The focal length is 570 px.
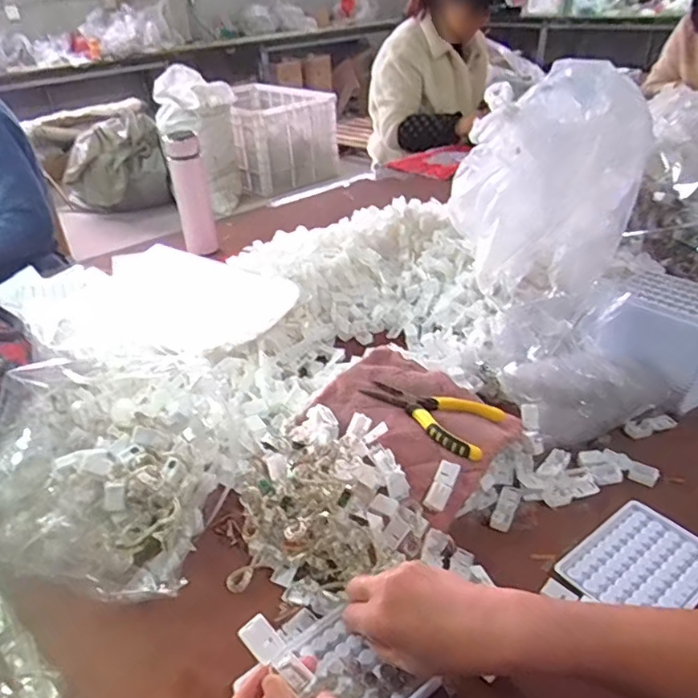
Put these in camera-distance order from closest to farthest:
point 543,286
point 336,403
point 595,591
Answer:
point 595,591
point 336,403
point 543,286

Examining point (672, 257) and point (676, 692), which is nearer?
point (676, 692)

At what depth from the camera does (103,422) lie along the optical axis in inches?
26.97

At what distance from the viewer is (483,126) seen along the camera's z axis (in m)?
0.766

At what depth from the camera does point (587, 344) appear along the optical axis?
0.679 meters

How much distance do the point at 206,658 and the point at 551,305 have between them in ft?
1.720

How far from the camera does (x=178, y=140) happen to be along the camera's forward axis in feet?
3.483

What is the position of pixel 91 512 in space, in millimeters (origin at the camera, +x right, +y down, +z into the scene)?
(-247, 157, 536)

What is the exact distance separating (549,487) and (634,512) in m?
0.080

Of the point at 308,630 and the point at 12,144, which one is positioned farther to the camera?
the point at 12,144

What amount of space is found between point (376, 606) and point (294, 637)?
114 mm

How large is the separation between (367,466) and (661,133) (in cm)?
107.3

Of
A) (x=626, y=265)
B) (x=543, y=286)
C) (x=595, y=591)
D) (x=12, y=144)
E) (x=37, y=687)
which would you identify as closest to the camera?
(x=37, y=687)

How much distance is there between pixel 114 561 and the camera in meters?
0.515

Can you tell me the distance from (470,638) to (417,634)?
0.113 ft

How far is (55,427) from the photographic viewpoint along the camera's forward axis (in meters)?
0.665

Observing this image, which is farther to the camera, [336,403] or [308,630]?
[336,403]

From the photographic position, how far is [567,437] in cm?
64.1

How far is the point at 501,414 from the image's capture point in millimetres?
661

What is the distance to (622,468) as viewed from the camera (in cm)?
61.8

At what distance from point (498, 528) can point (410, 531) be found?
9.4 centimetres

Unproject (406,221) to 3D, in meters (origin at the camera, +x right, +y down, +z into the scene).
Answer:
(0.101, -0.228, 1.038)

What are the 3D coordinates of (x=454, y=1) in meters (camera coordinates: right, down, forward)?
(0.312, -1.037, 1.757)
